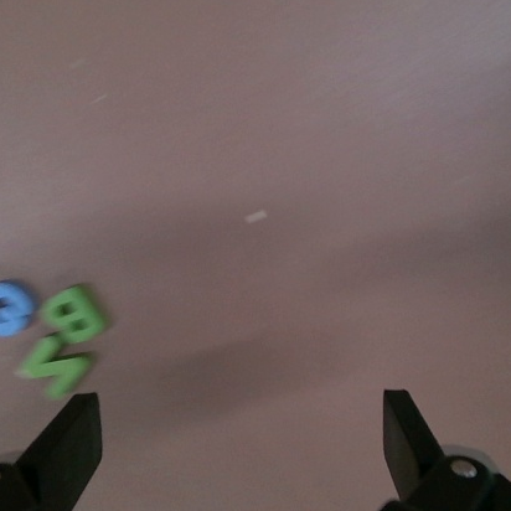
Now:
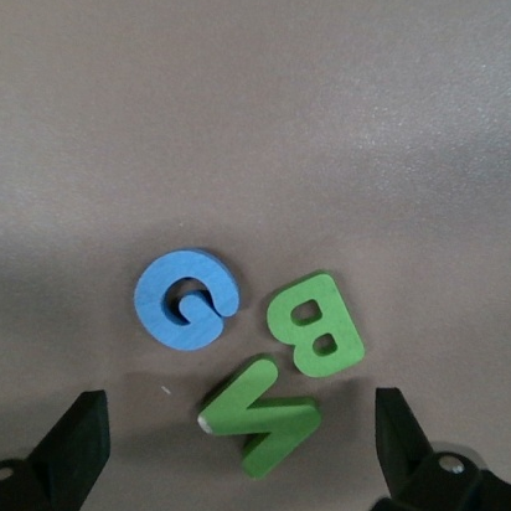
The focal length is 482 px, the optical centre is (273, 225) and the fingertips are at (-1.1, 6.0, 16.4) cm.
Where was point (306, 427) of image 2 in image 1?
[80, 368]
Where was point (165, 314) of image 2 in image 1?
out of view
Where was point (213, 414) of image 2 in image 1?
[26, 368]
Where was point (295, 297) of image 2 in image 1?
[62, 300]
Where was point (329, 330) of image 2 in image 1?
[82, 316]
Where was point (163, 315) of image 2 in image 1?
out of view
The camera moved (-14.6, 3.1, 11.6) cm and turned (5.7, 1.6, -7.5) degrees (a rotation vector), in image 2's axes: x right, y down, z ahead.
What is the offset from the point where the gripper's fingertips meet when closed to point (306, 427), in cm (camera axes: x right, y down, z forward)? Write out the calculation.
Same point in image 1: (80, 368)
Lens distortion: small
Without the rotation = (80, 368) rotated by (-5.7, -1.6, 7.5) degrees = (36, 395)
Shift in x = 36 − 306 = -270 px
Pixels from centre = 36 − 273 = -237 px
Depth = (focal length × move right − pixels from centre × move ahead) ÷ shift = (482 × (-14.6) − (-237) × 11.6) ÷ (-270) = (-7037.2 − (-2749.2)) ÷ (-270) = -4288 ÷ (-270) = 15.9 cm
Right of the camera = (x − centre x) × depth ÷ focal length = (306 − 273) × 15.9 ÷ 482 = 1.1 cm
Down from the camera = (y − centre y) × depth ÷ focal length = (427 − 225) × 15.9 ÷ 482 = 6.7 cm
From the fingertips = (right, down, depth) − fingertips = (1.1, 6.7, 15.9) − (-1.1, 6.0, 16.4) = (2.2, 0.7, -0.5) cm
Between the fingers? maybe
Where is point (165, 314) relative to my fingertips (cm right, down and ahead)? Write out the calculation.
Same point in image 1: out of view, so can't triangulate
Depth ≈ 15.1 cm
Right of the camera = (x − centre x) × depth ÷ focal length = (165 − 273) × 15.1 ÷ 482 = -3.4 cm
Down from the camera = (y − centre y) × depth ÷ focal length = (314 − 225) × 15.1 ÷ 482 = 2.8 cm
From the fingertips = (right, down, depth) − fingertips = (-3.4, 2.8, 15.1) − (-1.1, 6.0, 16.4) = (-2.3, -3.2, -1.3) cm
Between the fingers? no
